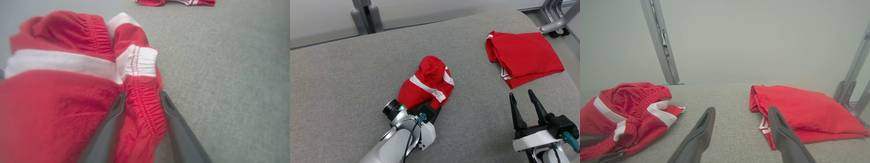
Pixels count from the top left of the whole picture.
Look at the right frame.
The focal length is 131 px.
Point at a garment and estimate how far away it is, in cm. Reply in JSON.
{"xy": [622, 107], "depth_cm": 20.2}
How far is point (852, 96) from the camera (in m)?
0.787
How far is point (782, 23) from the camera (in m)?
0.590
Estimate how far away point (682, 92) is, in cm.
36.7
